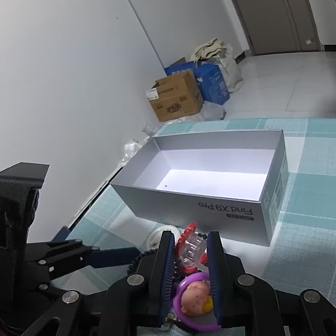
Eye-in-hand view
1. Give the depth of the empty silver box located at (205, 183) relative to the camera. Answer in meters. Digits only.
0.271
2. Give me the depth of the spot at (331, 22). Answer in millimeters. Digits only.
1302
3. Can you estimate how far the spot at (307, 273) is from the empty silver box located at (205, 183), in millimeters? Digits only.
166
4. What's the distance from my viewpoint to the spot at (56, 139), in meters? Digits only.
0.938
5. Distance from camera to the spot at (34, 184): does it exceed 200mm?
no
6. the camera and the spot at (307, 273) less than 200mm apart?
yes
